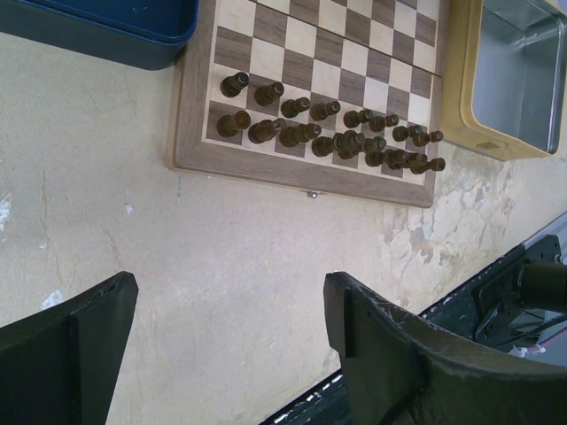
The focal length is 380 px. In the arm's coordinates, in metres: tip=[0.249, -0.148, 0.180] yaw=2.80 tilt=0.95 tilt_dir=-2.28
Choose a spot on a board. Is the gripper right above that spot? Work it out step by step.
Board: at (352, 52)
Spot straight below the gripper: (146, 253)
Offset right in the picture ≈ 0.180 m
Offset up in the picture ≈ 0.186 m
Picture right, in the arm's axes = (cos(yaw), sin(yaw)) = (cos(2.80), sin(2.80)) = (-0.942, 0.335)
Picture up, in the arm's axes = (-sin(yaw), cos(yaw)) = (-0.335, -0.942)
Move = offset right × picture right + offset up × picture up = 0.180 × (-0.942, 0.335) + 0.186 × (-0.335, -0.942) = (-0.232, -0.115) m
New position = tip + move = (0.249, -0.148) + (-0.232, -0.115) = (0.017, -0.263) m
Distance to move = √((-0.232)² + (-0.115)²) = 0.259 m
Lined up (within 0.02 m)? 0.259 ≥ 0.02, so no
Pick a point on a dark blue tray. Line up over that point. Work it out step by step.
Dark blue tray: at (132, 33)
Spot straight below the gripper: (146, 253)
Offset right in the picture ≈ -0.023 m
Offset up in the picture ≈ 0.143 m
Picture right, in the arm's axes = (cos(yaw), sin(yaw)) = (cos(2.80), sin(2.80)) = (-0.942, 0.335)
Picture up, in the arm's axes = (-sin(yaw), cos(yaw)) = (-0.335, -0.942)
Move = offset right × picture right + offset up × picture up = -0.023 × (-0.942, 0.335) + 0.143 × (-0.335, -0.942) = (-0.026, -0.142) m
New position = tip + move = (0.249, -0.148) + (-0.026, -0.142) = (0.223, -0.290) m
Distance to move = √((-0.026)² + (-0.142)²) = 0.144 m
Already lined up (within 0.02 m)? 0.144 ≥ 0.02, so no
